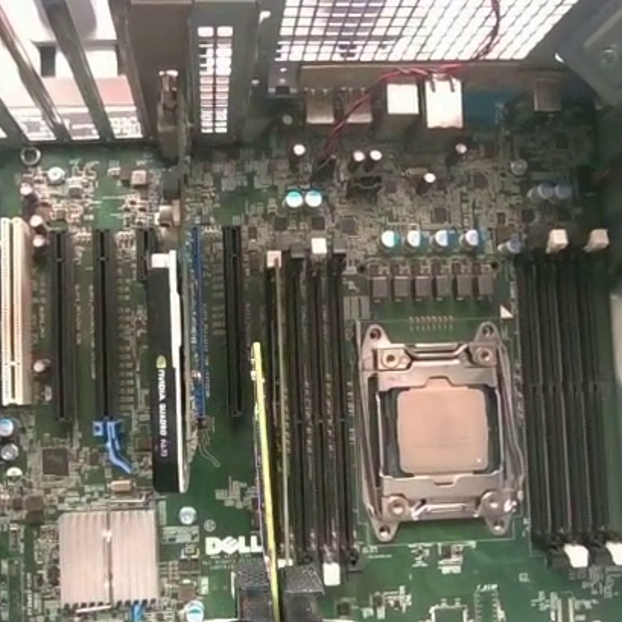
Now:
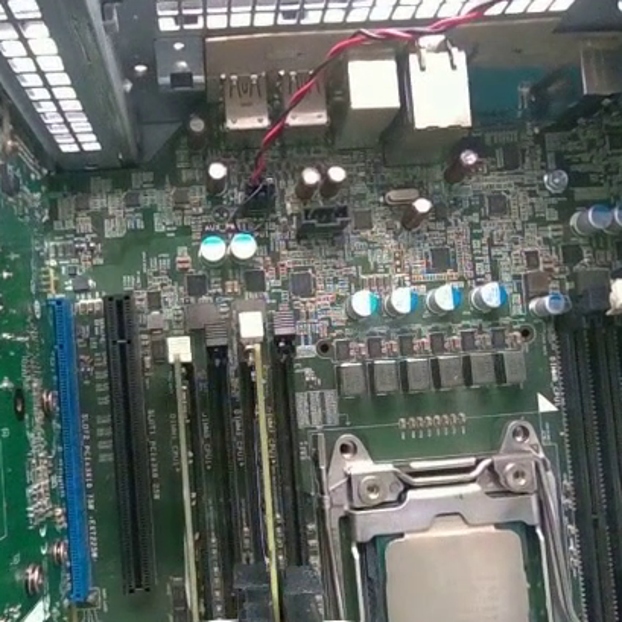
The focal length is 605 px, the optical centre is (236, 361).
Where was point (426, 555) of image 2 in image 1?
[423, 402]
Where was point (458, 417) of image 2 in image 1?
[448, 318]
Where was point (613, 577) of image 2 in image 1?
[545, 426]
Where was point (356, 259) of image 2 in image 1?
[385, 212]
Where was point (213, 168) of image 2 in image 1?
[297, 147]
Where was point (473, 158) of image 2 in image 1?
[464, 149]
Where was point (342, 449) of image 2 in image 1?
[371, 334]
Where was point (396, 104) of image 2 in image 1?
[416, 111]
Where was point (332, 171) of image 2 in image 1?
[372, 153]
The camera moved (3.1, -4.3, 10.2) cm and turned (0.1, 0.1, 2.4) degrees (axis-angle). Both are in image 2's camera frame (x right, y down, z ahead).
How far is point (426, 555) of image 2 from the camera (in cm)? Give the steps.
Same point in image 1: (423, 402)
Lens distortion: small
With the camera's turn undone = (423, 402) rotated by (-0.1, -0.1, -2.4) degrees = (423, 395)
Disparity in y = 395 - 555 = -160 px
Pixels from centre = 395 - 361 = 34 px
Depth = (focal length * move down - pixels from centre * move ahead) / disparity = (605 * (-4.3) - 34 * 10.2) / (-160) = (-2601.5 - 346.8) / (-160) = -2948.3 / (-160) = 18.4 cm
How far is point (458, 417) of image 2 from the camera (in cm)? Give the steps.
Same point in image 1: (448, 318)
Lens distortion: small
With the camera's turn undone = (448, 318) rotated by (-0.1, -0.1, -2.4) degrees = (445, 310)
Disparity in y = 310 - 417 = -107 px
Pixels from centre = 310 - 361 = -51 px
Depth = (focal length * move down - pixels from centre * move ahead) / disparity = (605 * (-4.3) - (-51) * 10.2) / (-107) = (-2601.5 - (-520.2)) / (-107) = -2081.3 / (-107) = 19.5 cm
